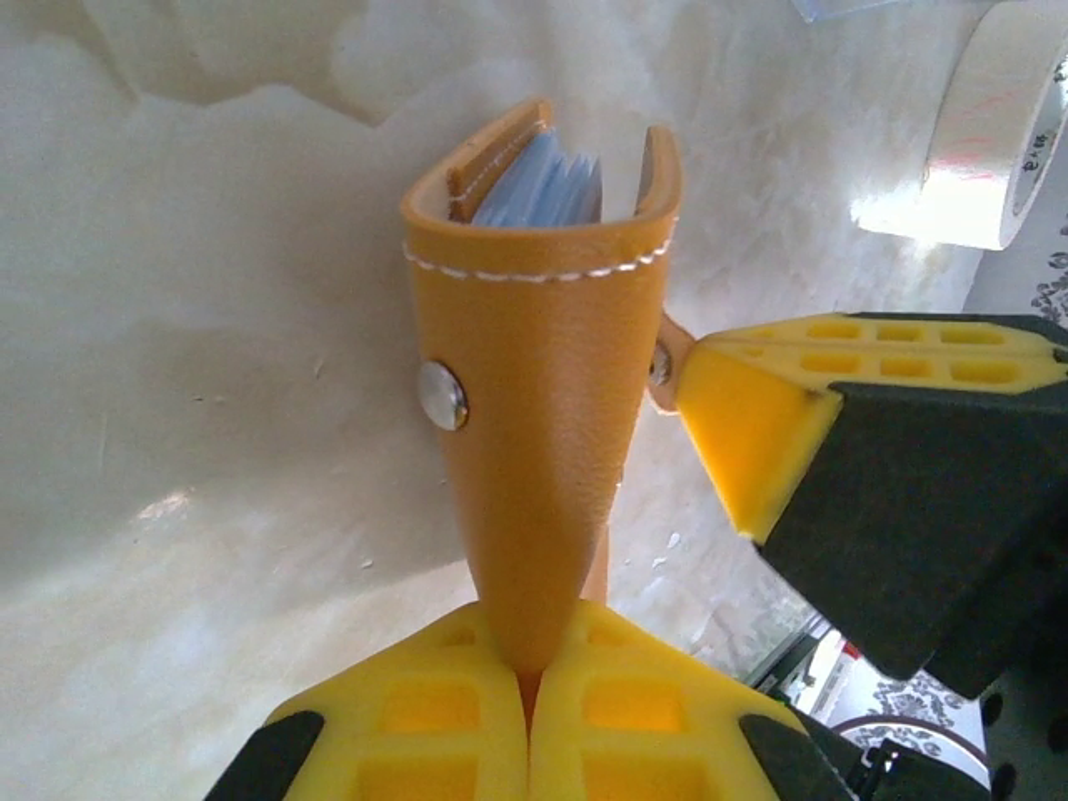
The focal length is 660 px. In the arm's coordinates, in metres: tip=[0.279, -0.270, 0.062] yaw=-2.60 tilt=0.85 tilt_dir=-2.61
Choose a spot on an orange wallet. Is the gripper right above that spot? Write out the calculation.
Orange wallet: at (543, 334)
Spot straight below the gripper: (339, 515)
Error right in the picture: about -0.009 m, after correcting for the viewing angle (in raw pixels, the point is right of the landing spot)
Error up in the picture: about 0.052 m
Picture right, in the arm's axes = (cos(yaw), sin(yaw)) = (cos(-2.60), sin(-2.60)) = (-0.857, -0.516)
Picture up, in the arm's axes = (-sin(yaw), cos(yaw)) = (0.516, -0.857)
Move = error right * picture right + error up * picture up = -0.009 * (-0.857, -0.516) + 0.052 * (0.516, -0.857) = (0.035, -0.040) m
Goal = tip + move = (0.279, -0.270) + (0.035, -0.040) = (0.314, -0.310) m
Distance to move = sqrt(0.035^2 + (-0.040)^2) = 0.053 m
Lined up (within 0.02 m)? 0.053 >= 0.02, so no
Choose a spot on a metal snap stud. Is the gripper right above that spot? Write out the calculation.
Metal snap stud: at (443, 396)
Spot straight below the gripper: (339, 515)
Error right in the picture: about -0.014 m, after correcting for the viewing angle (in raw pixels, the point is right of the landing spot)
Error up in the picture: about 0.045 m
Picture right, in the arm's axes = (cos(yaw), sin(yaw)) = (cos(-2.60), sin(-2.60)) = (-0.857, -0.516)
Picture up, in the arm's axes = (-sin(yaw), cos(yaw)) = (0.516, -0.857)
Move = error right * picture right + error up * picture up = -0.014 * (-0.857, -0.516) + 0.045 * (0.516, -0.857) = (0.035, -0.031) m
Goal = tip + move = (0.279, -0.270) + (0.035, -0.031) = (0.314, -0.301) m
Distance to move = sqrt(0.035^2 + (-0.031)^2) = 0.047 m
Lined up (within 0.02 m)? 0.047 >= 0.02, so no
